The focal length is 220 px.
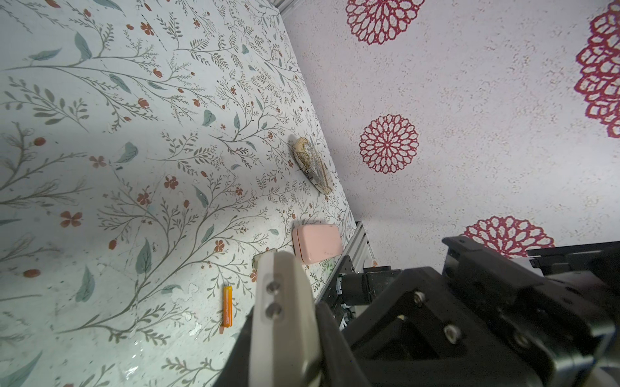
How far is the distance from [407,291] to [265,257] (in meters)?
0.093

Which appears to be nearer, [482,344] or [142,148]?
[482,344]

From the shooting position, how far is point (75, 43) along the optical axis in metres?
0.219

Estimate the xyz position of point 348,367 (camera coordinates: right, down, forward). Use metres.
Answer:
(0.016, 0.047, 0.062)

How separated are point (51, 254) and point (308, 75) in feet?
2.484

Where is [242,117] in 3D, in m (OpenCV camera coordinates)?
(-0.090, -0.128, 0.401)

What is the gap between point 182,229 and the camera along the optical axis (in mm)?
256

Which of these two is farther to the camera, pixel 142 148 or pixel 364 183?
pixel 364 183

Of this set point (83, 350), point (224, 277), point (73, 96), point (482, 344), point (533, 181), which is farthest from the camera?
point (533, 181)

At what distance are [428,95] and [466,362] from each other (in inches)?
26.63

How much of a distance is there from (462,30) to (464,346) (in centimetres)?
71.2

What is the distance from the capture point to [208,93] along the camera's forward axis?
34.8 cm

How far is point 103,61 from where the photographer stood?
0.772 feet

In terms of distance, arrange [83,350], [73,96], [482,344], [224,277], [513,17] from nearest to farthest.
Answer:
[482,344] → [83,350] → [73,96] → [224,277] → [513,17]

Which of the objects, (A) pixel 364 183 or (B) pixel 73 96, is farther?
(A) pixel 364 183

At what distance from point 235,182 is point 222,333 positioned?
0.193 m

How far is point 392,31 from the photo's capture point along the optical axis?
60.6cm

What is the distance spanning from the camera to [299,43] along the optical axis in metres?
0.735

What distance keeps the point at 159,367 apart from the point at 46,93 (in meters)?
0.256

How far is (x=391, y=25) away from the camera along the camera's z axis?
1.978ft

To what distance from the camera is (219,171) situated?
0.322 metres

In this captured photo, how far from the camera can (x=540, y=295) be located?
0.091 meters

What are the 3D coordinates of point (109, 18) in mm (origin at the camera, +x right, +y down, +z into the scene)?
(-212, -191, 254)
